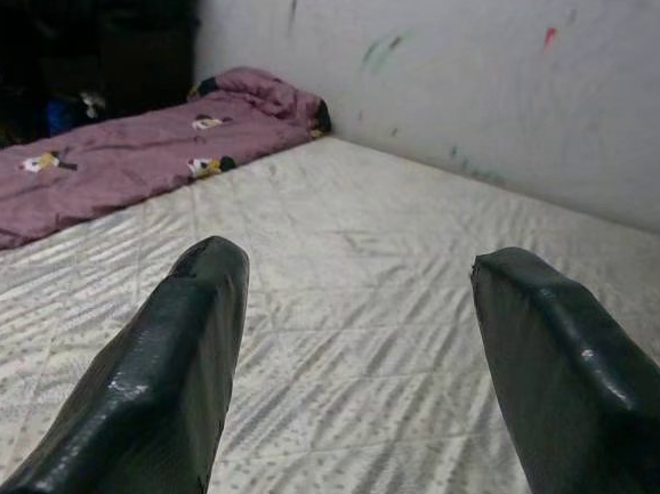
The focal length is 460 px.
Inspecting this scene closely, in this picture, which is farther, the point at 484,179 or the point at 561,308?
the point at 484,179

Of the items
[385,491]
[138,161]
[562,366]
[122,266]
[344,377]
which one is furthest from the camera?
[138,161]

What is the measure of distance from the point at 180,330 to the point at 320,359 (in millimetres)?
576

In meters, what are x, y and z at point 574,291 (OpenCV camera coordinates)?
(0.040, 0.007, 0.077)

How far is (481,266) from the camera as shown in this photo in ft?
0.341

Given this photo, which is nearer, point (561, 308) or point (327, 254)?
point (561, 308)

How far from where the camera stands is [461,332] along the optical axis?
0.718 meters

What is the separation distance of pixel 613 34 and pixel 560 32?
0.110m

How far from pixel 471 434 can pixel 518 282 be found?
0.535m

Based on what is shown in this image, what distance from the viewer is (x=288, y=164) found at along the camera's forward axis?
121.8 cm

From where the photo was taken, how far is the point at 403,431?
54.4cm

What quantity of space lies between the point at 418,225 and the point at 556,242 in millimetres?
307

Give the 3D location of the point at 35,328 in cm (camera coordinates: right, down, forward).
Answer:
(-38.5, 10.6, 61.0)

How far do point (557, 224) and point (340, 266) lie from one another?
600mm

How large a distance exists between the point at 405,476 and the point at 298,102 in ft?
3.698

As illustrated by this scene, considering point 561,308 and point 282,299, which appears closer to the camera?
point 561,308

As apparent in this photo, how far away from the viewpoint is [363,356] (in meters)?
0.642

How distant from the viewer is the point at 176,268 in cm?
8.2

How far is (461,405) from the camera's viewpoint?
1.943ft

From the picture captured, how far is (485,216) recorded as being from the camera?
1104 mm

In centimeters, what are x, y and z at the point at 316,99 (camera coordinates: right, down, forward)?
(-3.9, -43.2, 137.2)

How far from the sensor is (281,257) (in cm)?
83.4

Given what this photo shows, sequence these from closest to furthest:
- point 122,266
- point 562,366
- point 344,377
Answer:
1. point 562,366
2. point 344,377
3. point 122,266
